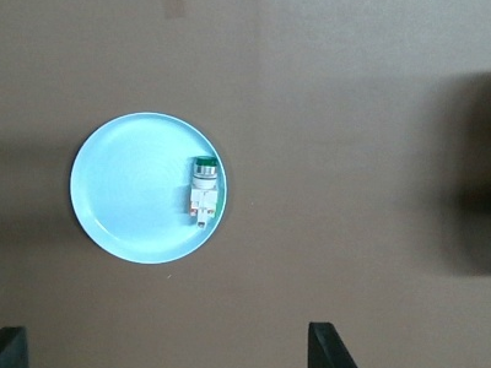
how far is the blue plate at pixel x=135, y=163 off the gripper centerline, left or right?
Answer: That's 0.068 metres left.
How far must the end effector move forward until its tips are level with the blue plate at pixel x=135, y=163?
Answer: Roughly 0.410 metres ahead of the tips.
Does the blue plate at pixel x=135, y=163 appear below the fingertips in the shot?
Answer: No.
